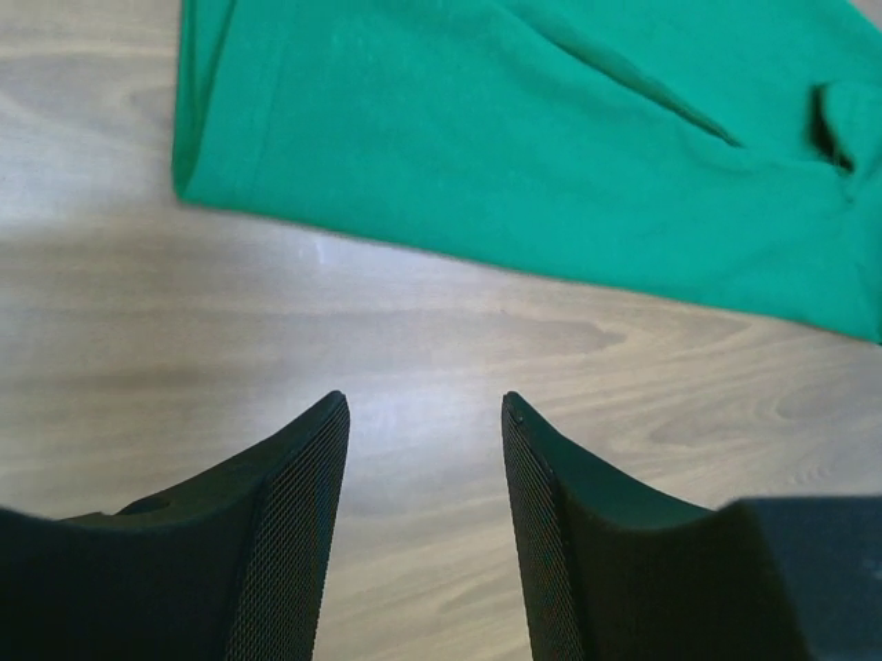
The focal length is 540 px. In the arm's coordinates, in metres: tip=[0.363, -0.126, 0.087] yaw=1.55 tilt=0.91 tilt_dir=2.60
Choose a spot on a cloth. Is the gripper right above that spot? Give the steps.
Cloth: at (681, 150)
Spot straight below the gripper: (324, 357)
Offset right in the image ≈ 0.215 m
Offset up in the image ≈ 0.100 m
Image right, in the arm's axes = (cos(yaw), sin(yaw)) = (cos(1.55), sin(1.55)) = (0.021, 1.000)
Image up, in the arm's axes = (-sin(yaw), cos(yaw)) = (-1.000, 0.021)
Move = offset right · image right + offset up · image up = 0.215 · (0.021, 1.000) + 0.100 · (-1.000, 0.021) = (-0.095, 0.217) m
Target = tip + move = (0.363, -0.126) + (-0.095, 0.217) = (0.268, 0.091) m
Length of the move = √((-0.095)² + 0.217²) = 0.237 m
Lined up (within 0.02 m)? 0.237 ≥ 0.02, so no
